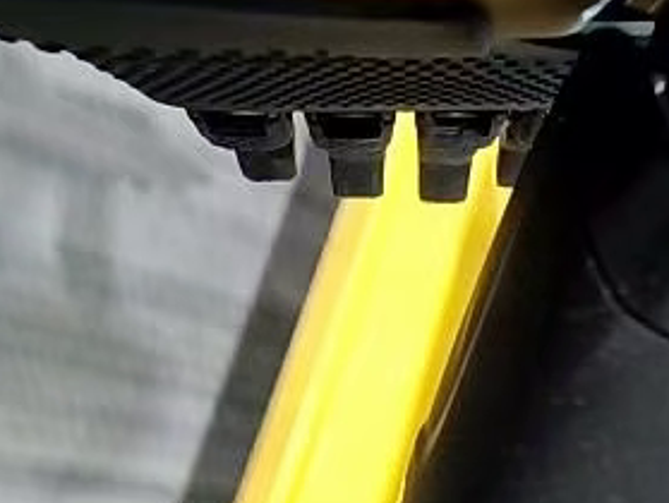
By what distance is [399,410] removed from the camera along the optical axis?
1.778 ft

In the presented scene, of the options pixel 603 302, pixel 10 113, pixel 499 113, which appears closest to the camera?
pixel 603 302

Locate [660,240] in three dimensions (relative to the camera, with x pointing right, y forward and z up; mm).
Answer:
(27, 58, 1)

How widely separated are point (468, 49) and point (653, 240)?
0.080 ft

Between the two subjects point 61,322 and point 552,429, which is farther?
point 61,322

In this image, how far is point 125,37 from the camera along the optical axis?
0.069 meters

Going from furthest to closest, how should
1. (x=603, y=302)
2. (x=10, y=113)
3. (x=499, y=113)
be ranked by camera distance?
(x=10, y=113) > (x=499, y=113) > (x=603, y=302)

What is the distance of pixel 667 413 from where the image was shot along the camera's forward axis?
6.4cm

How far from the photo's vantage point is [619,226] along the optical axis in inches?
2.37

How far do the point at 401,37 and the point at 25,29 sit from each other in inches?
1.33

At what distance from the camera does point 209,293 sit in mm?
677

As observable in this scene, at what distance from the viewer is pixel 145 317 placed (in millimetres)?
649

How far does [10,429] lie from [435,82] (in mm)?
596

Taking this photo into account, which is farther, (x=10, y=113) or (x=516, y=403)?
(x=10, y=113)

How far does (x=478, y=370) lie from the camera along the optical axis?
7.6 cm

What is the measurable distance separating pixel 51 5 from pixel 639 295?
0.055 meters

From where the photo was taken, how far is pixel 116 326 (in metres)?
0.637

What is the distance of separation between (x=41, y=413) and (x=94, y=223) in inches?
6.14

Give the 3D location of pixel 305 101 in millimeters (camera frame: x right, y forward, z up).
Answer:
(-4, 105, 21)

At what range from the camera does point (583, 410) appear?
0.067m

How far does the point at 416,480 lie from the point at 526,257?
3.8 centimetres

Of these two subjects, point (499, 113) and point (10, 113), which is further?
point (10, 113)

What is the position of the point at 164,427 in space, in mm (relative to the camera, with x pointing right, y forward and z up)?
(-147, 669, -156)
